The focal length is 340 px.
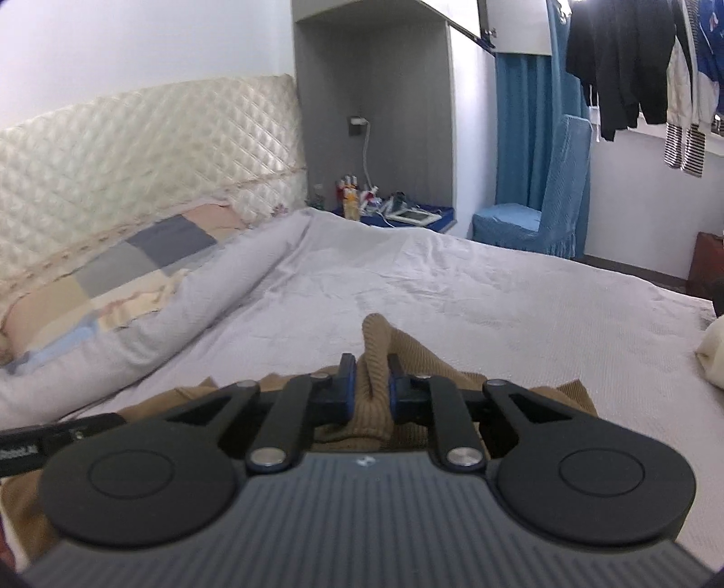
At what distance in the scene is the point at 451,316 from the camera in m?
0.574

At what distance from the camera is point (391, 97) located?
4.470ft

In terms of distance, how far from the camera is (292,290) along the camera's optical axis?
69.2 cm

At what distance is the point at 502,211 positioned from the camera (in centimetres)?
173.6

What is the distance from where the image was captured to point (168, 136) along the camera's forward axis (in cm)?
76.4

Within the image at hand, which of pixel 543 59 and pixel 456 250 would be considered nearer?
pixel 456 250

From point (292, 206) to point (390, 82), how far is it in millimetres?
734

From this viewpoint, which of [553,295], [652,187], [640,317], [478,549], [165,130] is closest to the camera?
[478,549]

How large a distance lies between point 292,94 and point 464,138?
0.814m

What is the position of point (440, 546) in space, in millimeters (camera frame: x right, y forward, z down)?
(10, 37, 37)

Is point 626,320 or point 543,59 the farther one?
point 543,59

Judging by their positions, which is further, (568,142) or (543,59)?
(543,59)

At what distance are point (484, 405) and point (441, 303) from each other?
0.541 m

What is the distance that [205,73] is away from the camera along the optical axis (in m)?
0.877

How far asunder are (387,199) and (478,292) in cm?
94.0

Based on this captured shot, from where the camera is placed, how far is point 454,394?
0.085 m

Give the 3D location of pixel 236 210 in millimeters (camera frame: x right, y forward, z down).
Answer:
(-430, 1016, -244)

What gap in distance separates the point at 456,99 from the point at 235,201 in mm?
1019

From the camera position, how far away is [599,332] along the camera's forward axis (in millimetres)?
453

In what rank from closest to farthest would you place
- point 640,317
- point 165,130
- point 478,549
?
point 478,549, point 640,317, point 165,130

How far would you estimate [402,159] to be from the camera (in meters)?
1.481

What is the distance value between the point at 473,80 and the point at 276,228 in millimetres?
1345

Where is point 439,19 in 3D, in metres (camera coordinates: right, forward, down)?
(0.287, 1.051, -1.098)
